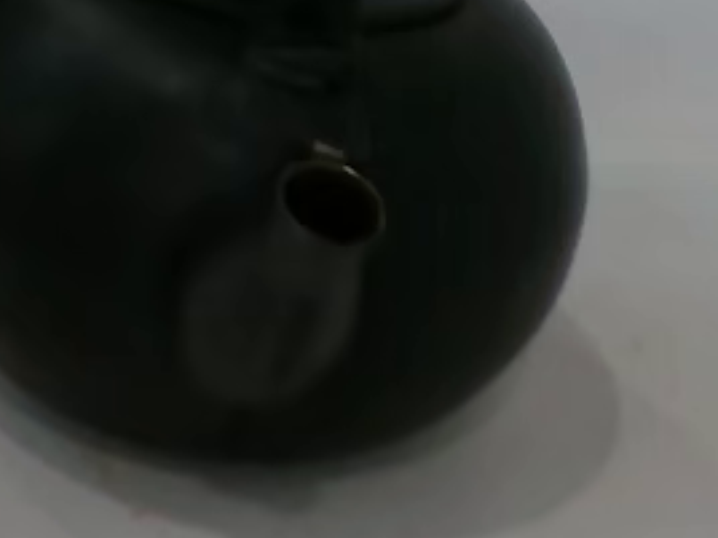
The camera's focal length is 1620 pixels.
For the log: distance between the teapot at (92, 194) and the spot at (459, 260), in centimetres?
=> 6 cm
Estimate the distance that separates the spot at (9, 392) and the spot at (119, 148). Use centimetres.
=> 8 cm
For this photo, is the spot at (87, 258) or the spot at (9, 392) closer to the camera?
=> the spot at (87, 258)
